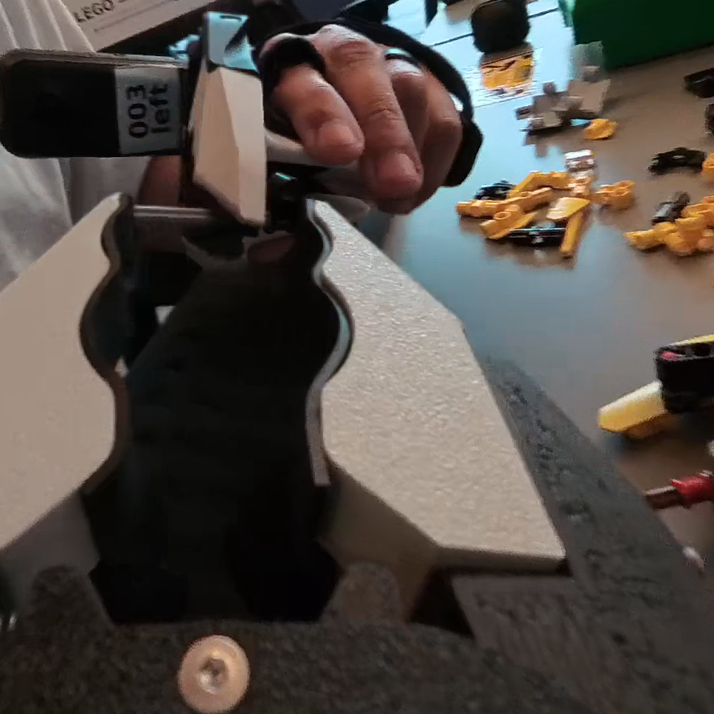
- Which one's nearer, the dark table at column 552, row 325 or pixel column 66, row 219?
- The dark table at column 552, row 325.
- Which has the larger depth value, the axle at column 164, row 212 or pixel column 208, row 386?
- Pixel column 208, row 386.
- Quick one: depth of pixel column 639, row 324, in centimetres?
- About 25.7 cm.
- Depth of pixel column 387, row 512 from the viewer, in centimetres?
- About 7.2 cm.
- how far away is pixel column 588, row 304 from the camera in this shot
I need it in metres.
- About 0.273 m.
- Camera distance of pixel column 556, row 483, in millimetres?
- About 80 mm.
